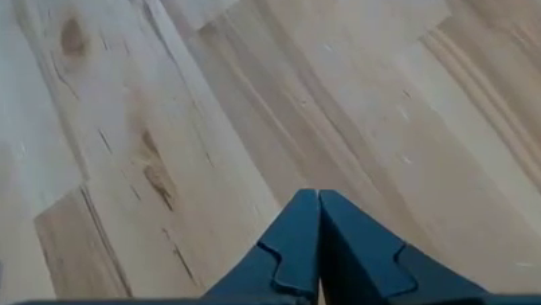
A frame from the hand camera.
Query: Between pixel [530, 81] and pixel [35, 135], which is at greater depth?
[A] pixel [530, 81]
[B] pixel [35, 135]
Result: B
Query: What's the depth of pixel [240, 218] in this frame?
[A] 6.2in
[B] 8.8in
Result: B
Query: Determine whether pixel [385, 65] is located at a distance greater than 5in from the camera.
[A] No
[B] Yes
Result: B
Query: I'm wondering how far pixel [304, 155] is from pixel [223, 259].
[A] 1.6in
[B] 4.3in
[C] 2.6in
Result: C
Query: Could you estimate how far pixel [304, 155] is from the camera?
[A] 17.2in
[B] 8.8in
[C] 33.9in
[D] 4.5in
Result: B
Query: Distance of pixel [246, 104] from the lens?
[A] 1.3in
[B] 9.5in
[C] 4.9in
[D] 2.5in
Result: B
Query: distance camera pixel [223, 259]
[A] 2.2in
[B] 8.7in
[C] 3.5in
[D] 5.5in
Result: B
